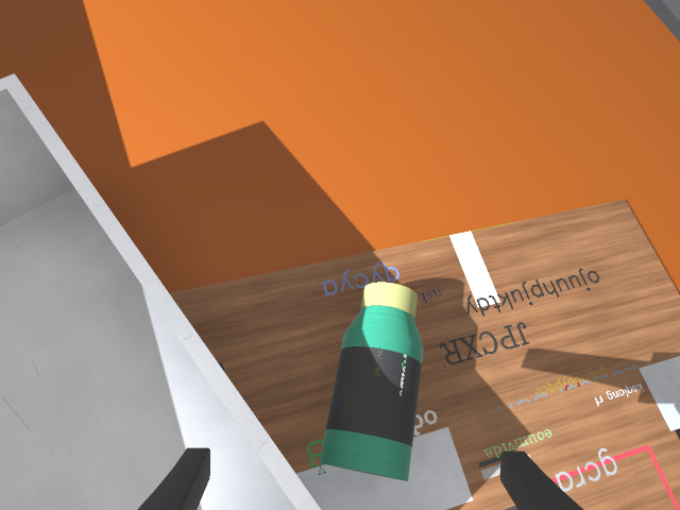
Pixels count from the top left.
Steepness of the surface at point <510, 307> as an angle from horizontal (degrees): 0
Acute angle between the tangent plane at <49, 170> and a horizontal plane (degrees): 90
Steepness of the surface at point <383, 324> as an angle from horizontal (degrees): 28
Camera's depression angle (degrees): 65
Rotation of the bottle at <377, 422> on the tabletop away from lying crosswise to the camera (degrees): 79
